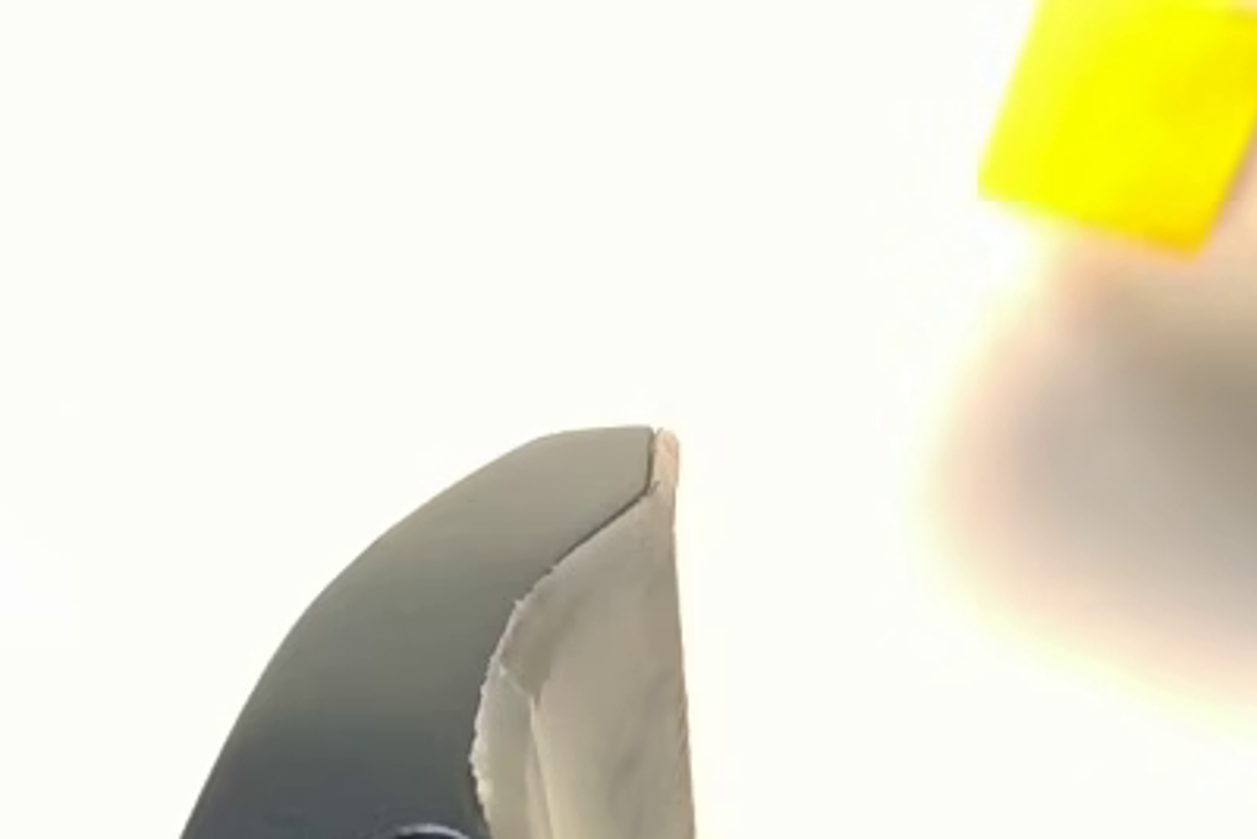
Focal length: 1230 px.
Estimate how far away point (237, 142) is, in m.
0.280
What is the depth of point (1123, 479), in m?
0.262
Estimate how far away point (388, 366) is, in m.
0.293
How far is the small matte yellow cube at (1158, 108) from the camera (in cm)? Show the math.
Real span ≈ 4.4 cm
Edge pixels: (1019, 68), (1251, 135)
Span in pixels = √((1251 − 1019)² + (135 − 68)²) = 241 px
Distance from the camera = focal length × real span / span in pixels = 1230 × 4.4 / 241 = 22.5 cm
